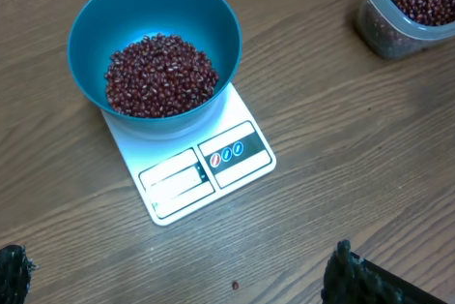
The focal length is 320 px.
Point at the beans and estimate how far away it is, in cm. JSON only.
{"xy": [160, 75], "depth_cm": 33.9}
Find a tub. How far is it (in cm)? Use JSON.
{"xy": [383, 37], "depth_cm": 37.5}
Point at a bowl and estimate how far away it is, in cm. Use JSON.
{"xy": [94, 26], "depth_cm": 33.2}
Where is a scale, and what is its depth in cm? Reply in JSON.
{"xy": [181, 175], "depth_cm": 34.4}
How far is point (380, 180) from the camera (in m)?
0.357
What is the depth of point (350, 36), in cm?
42.1
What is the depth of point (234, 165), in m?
0.349
